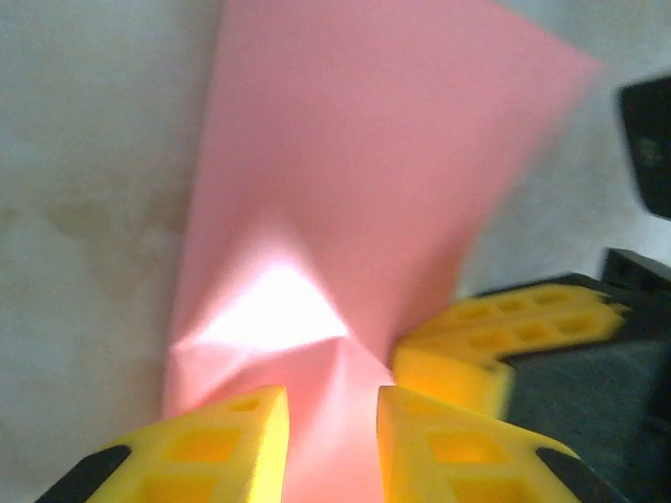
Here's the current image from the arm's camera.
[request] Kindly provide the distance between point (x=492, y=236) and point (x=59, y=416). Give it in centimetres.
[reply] Roughly 14.0 centimetres in a straight line.
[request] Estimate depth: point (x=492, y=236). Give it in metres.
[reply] Roughly 0.152 metres from the viewpoint.
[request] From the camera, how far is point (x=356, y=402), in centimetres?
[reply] Approximately 13.1 centimetres.
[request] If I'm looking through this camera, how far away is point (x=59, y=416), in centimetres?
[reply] Point (x=59, y=416) sits about 8.2 centimetres away.
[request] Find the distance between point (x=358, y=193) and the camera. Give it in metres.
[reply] I'd estimate 0.112 metres.
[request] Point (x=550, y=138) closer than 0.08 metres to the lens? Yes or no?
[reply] no
